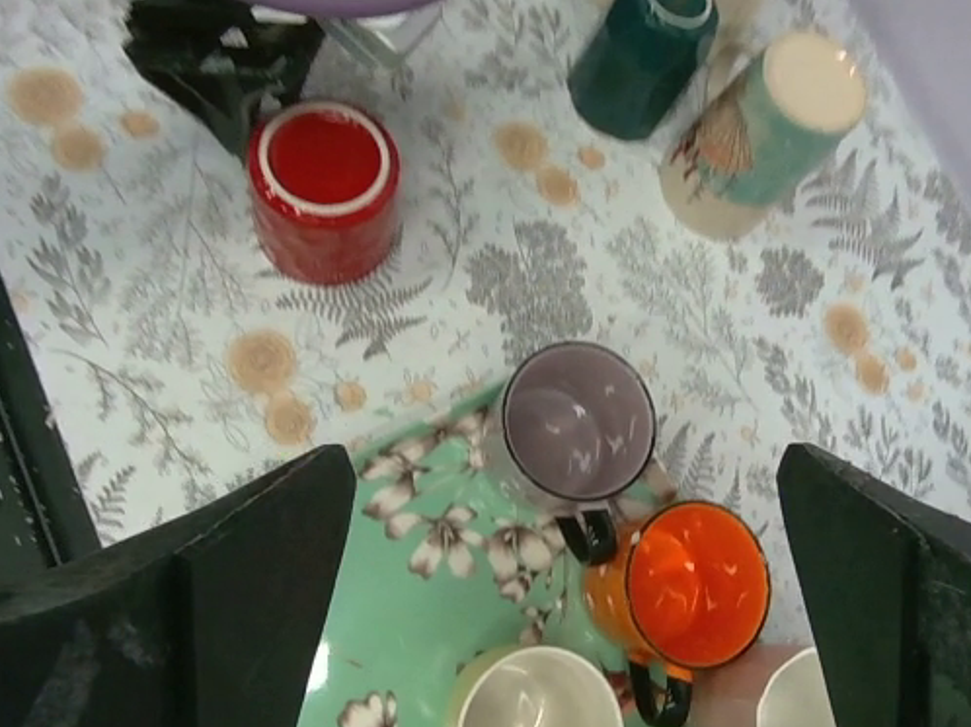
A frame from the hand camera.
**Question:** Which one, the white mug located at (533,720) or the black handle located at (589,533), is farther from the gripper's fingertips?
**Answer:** The white mug

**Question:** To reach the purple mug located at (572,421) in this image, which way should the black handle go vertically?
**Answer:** Up

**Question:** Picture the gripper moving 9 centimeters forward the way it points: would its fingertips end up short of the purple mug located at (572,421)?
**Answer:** Yep

